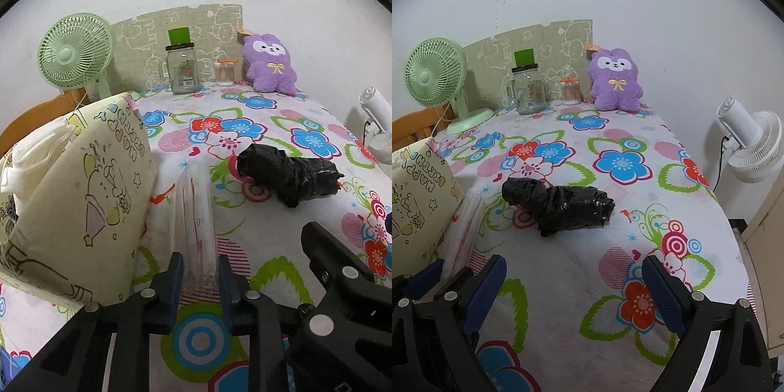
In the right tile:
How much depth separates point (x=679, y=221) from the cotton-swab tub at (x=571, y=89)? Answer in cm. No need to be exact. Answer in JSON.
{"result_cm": 29}
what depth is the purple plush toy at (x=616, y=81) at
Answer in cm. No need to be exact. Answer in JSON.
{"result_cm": 40}
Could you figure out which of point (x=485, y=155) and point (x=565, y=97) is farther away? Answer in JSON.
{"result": "point (x=565, y=97)"}
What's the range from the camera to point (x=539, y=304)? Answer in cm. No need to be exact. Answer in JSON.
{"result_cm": 12}
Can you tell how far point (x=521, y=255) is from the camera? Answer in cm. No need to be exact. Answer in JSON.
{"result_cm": 16}
